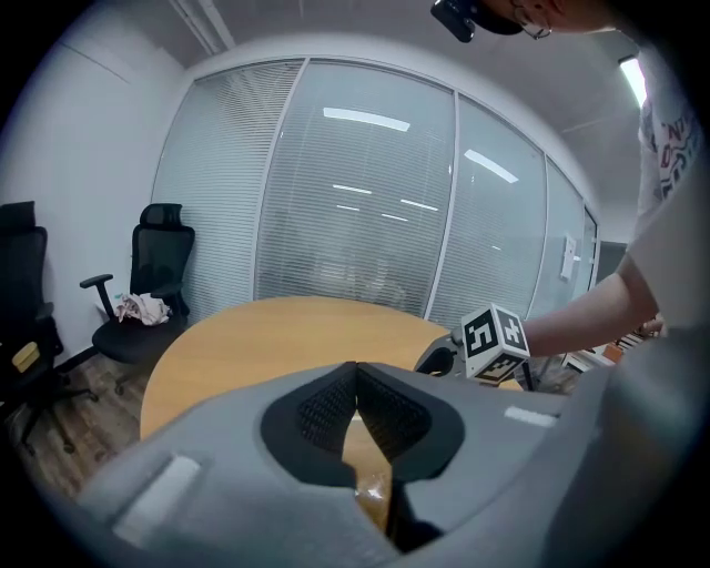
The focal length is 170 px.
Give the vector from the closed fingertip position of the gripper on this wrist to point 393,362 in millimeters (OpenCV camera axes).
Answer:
(97, 168, 315)

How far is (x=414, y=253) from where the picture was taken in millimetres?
950

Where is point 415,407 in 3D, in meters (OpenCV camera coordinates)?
(0.026, 0.055, 0.060)

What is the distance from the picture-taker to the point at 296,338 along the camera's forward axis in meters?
0.459

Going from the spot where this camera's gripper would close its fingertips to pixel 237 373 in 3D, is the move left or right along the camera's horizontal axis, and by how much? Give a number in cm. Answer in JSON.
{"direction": "left", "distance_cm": 24.6}

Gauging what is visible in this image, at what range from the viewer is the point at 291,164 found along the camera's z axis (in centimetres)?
81.3

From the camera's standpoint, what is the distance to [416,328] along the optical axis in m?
0.688

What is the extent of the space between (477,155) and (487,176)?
0.162m

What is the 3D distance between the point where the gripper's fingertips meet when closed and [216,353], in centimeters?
40.0

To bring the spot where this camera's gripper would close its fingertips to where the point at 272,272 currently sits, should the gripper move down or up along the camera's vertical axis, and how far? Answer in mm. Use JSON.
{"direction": "up", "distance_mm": 108}

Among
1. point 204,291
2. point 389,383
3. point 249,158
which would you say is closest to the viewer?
point 389,383

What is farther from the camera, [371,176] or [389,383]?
[371,176]

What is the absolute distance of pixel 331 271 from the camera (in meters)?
0.948

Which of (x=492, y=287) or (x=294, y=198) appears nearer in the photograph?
(x=294, y=198)

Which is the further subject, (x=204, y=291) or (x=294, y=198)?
(x=204, y=291)

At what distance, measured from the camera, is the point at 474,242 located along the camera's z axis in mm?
948

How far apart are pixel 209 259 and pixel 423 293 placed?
4.625 ft

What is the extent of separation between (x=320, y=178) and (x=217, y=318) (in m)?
0.843

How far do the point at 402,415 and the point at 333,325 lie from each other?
0.543 metres

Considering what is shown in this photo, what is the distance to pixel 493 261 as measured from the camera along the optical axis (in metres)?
0.981

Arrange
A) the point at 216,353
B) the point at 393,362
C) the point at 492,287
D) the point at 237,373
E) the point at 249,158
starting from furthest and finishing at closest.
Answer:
the point at 492,287
the point at 249,158
the point at 393,362
the point at 216,353
the point at 237,373

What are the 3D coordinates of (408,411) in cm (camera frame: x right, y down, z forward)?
(2.5, 5.9, 6.3)

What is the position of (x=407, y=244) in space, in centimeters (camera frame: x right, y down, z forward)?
(30.9, -21.5, 93.8)

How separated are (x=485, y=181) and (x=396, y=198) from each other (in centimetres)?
68.8

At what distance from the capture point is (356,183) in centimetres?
85.7

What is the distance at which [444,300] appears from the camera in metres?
1.011

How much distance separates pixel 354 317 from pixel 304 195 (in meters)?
0.712
